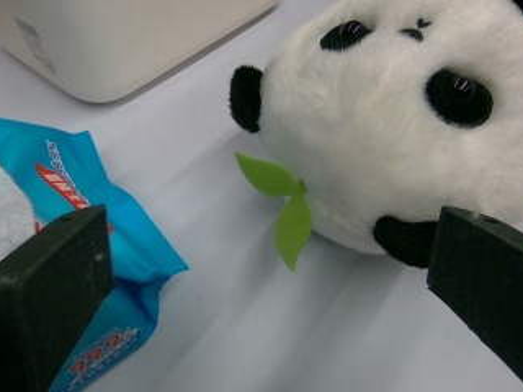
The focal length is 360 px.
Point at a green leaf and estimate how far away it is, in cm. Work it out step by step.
Location: (268, 175)
Opposite edges: (241, 169), (297, 187)
Size in the image = √((297 - 241)² + (187 - 169)²) = 59 px
Physical size ≈ 2.8 cm
Distance = focal length · physical size / size in the image = 360 · 2.8 / 59 = 17.1 cm
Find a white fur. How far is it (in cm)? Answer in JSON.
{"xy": [384, 162], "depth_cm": 13.3}
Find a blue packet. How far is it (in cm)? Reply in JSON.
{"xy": [49, 159], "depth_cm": 16.8}
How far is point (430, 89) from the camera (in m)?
0.129
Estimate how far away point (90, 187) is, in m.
0.176
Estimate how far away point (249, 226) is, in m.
0.206
